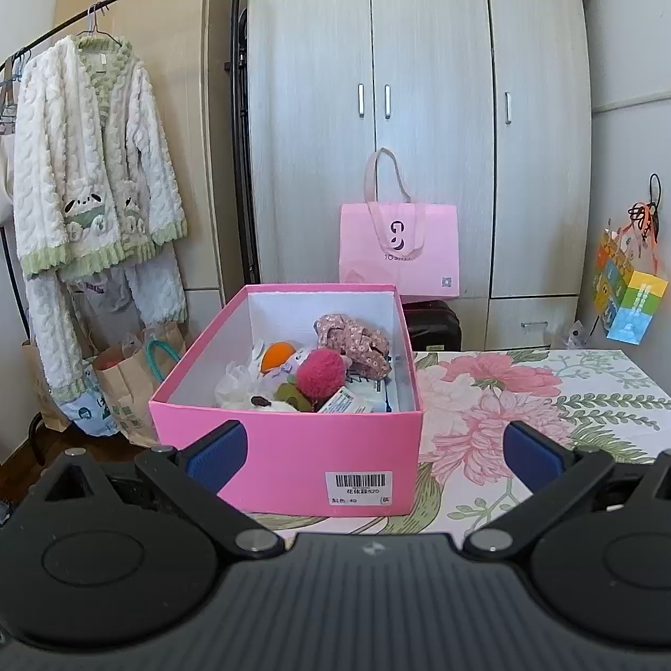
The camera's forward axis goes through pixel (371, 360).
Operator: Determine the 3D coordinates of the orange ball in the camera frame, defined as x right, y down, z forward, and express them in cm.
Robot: (-11.8, 2.7, 50.9)
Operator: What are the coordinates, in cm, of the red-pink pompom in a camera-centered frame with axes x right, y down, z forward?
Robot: (-5.1, 4.6, 40.5)
